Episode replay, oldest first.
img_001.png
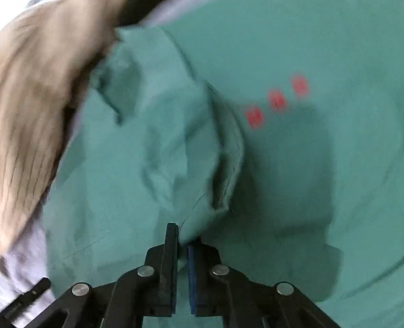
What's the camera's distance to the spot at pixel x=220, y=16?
18.1 centimeters
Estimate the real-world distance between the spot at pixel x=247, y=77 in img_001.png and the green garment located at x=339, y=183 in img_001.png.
10.3 centimeters
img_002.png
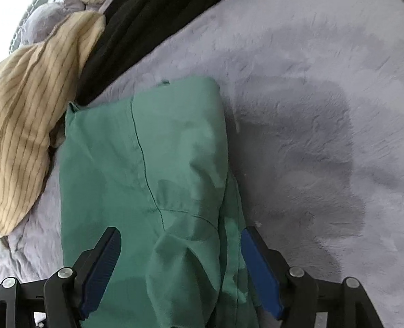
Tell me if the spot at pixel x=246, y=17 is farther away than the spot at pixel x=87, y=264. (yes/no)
Yes
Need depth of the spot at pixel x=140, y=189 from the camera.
20.1 centimeters
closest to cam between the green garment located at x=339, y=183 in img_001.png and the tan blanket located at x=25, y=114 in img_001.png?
The green garment
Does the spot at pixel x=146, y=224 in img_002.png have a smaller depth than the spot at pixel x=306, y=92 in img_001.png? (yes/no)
No
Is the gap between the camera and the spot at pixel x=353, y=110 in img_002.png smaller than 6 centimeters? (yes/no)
No
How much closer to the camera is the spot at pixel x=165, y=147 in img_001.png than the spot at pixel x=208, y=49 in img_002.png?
6.4 centimeters
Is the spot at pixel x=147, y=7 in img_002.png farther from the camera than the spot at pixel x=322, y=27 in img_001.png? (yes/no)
Yes
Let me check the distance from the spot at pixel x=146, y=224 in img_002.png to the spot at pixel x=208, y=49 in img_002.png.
21.3 centimeters
